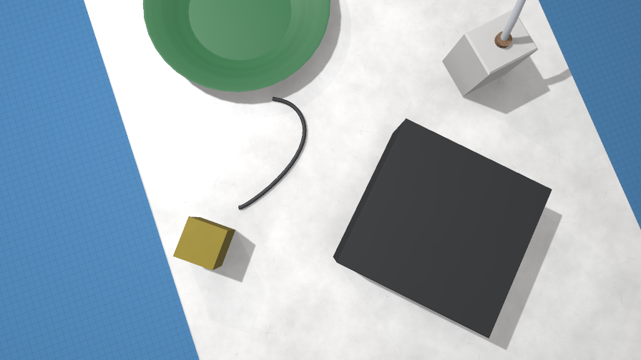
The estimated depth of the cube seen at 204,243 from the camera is 41 cm.
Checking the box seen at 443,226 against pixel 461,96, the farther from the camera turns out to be pixel 461,96.
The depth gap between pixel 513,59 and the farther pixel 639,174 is 95 cm.
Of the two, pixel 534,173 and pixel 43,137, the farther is pixel 43,137.
